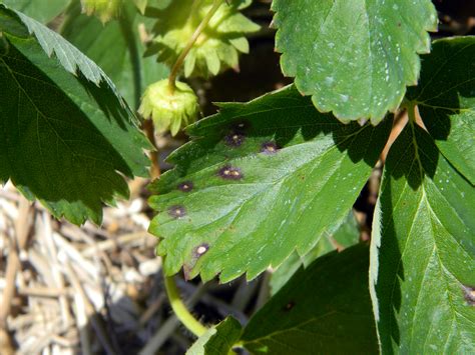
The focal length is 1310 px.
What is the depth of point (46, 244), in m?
0.497
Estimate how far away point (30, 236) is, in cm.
50.0
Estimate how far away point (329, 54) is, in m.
0.325
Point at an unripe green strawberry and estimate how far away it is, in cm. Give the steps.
Pixel: (169, 106)
Opposite edges: (142, 101), (198, 112)
Size in the image = sqrt((198 - 142)^2 + (112 - 101)^2) = 57 px
Physical size ≈ 1.6 cm
Distance from the camera = focal length * physical size / size in the image = 1310 * 1.6 / 57 = 36.8 cm
